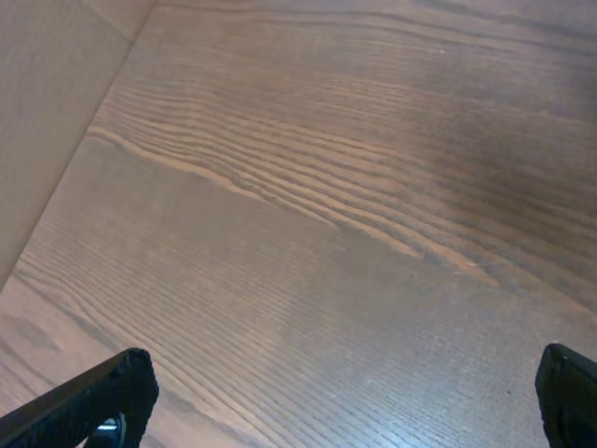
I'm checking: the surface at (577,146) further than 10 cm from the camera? yes
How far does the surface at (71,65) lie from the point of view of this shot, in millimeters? Approximately 500 mm.
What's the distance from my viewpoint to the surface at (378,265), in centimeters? Estimated at 32.0 cm.
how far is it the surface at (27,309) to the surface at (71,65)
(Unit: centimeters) My estimate is 28.8 cm.
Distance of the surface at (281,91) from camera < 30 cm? no
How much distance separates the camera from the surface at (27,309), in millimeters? Roughly 488 mm from the viewpoint.
